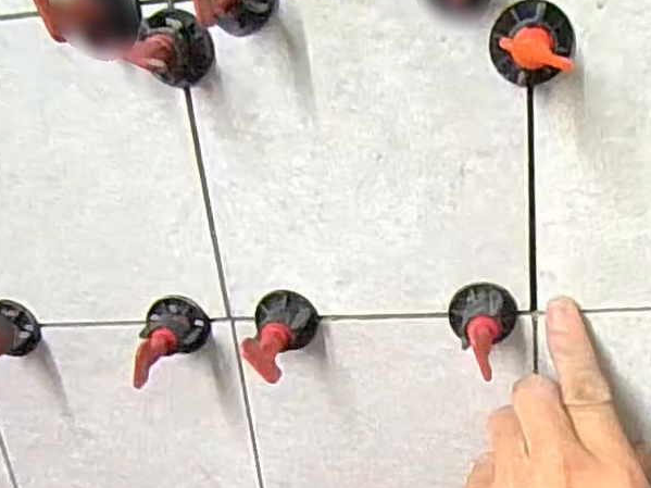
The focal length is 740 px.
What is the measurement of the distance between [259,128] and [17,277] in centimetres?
15.5

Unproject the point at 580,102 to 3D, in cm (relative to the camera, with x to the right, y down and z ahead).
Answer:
(10.6, -5.8, 30.3)

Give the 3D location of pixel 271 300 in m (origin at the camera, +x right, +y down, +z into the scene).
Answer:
(-0.026, 0.028, 0.360)

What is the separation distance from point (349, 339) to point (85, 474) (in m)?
0.181

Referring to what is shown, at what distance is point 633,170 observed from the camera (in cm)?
30.7

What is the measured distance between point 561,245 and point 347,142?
10.6cm

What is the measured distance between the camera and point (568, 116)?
1.005 ft

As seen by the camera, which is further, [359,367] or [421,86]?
[359,367]

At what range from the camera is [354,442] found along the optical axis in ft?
1.250

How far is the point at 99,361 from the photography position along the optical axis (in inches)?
15.42

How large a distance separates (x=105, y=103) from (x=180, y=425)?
171 millimetres

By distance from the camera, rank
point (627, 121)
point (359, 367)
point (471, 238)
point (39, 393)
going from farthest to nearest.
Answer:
point (39, 393) → point (359, 367) → point (471, 238) → point (627, 121)

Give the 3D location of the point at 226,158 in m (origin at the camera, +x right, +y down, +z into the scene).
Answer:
(-0.045, -0.039, 0.343)

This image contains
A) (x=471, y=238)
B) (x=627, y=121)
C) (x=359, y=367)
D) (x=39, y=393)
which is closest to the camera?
(x=627, y=121)

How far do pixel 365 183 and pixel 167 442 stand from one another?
185mm

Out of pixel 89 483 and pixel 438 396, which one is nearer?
pixel 438 396

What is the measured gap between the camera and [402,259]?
34.1cm

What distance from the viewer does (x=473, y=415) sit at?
1.173 ft

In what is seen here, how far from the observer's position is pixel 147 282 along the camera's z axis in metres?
0.371

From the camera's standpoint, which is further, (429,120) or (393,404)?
(393,404)

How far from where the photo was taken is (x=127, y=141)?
0.350 metres

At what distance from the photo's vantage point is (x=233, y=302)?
36.8 centimetres

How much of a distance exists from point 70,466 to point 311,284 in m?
0.188
